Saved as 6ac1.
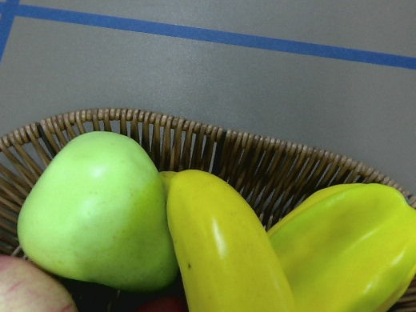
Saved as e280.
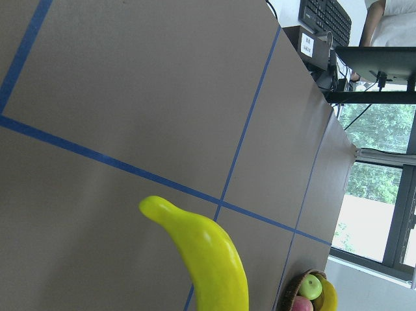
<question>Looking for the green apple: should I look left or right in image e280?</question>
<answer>Right.</answer>
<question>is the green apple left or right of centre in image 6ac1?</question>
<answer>Left.</answer>
